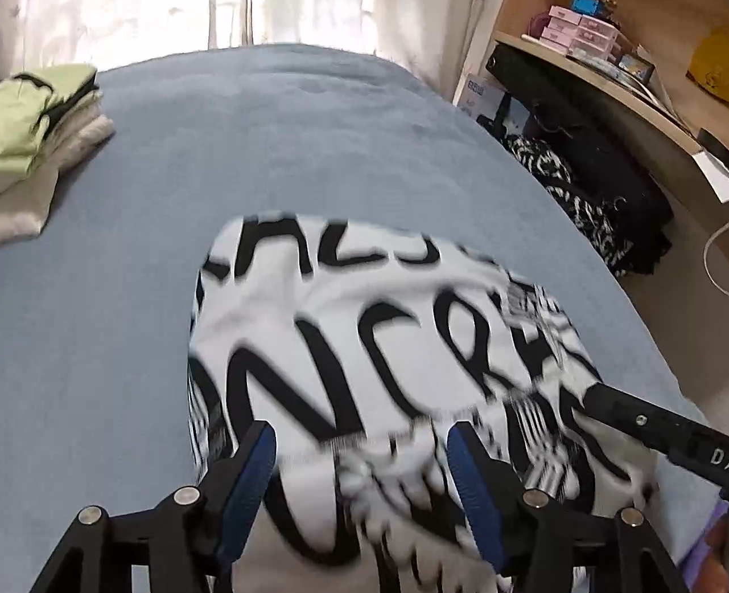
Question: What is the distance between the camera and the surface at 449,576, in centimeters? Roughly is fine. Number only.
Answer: 13

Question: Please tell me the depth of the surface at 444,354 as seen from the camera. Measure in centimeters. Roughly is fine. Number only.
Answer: 21

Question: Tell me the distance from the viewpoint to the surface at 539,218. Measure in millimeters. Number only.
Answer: 466

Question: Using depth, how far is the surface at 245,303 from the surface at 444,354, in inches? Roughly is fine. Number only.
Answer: 5

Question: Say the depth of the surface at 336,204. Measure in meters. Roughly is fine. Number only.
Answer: 0.41

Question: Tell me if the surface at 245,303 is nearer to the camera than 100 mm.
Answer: No.

